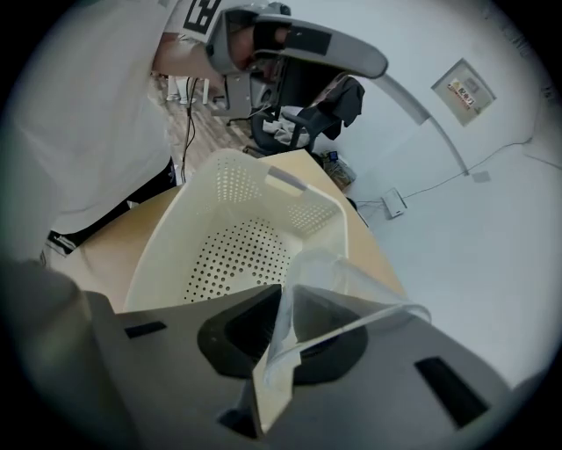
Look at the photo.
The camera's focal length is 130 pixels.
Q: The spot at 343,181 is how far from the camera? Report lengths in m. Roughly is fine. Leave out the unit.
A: 1.48
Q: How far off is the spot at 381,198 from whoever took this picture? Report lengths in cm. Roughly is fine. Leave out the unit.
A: 139
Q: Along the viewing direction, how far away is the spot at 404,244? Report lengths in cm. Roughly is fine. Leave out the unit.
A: 107
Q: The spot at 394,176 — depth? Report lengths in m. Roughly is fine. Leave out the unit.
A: 1.18
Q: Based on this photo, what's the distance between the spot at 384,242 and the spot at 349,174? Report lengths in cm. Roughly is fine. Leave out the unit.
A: 91
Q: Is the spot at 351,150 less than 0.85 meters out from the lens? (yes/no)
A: no
